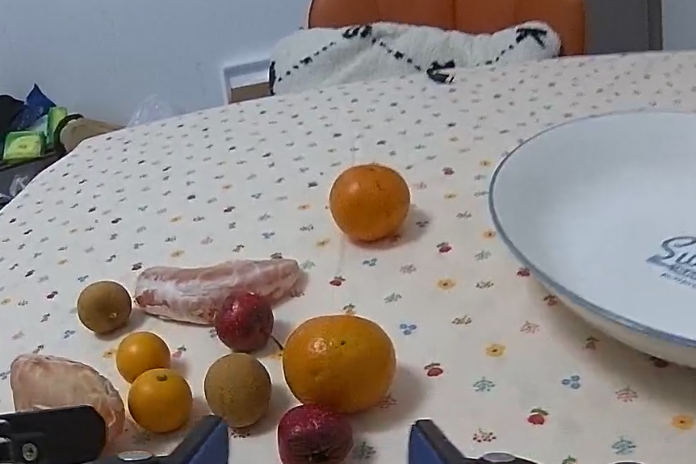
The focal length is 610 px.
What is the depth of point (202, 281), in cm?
27.7
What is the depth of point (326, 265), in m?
0.305
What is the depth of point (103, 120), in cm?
187.0
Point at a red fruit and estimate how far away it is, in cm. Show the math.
Location: (315, 440)
Endpoints: (277, 443), (354, 443)
Span in the image = 354 - 277 = 77 px
Real span ≈ 2.5 cm
Depth = focal length × real span / span in the image = 610 × 2.5 / 77 = 19.8 cm
